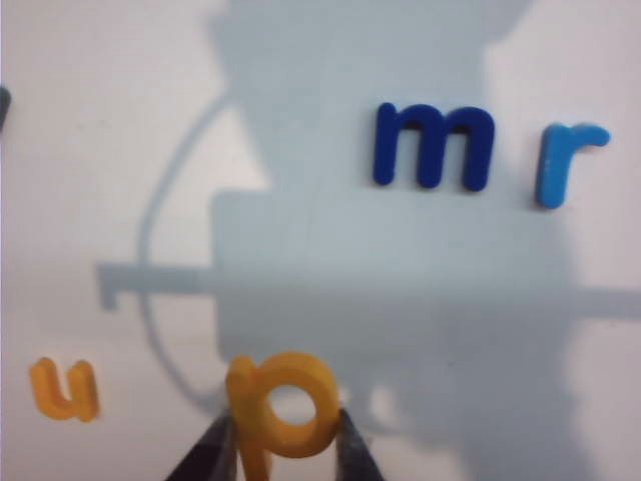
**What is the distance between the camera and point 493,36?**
0.125 m.

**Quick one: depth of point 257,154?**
0.141 m.

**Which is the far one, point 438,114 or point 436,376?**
Point 436,376.

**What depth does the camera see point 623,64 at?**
0.123 m.

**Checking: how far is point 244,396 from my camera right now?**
0.096 m.

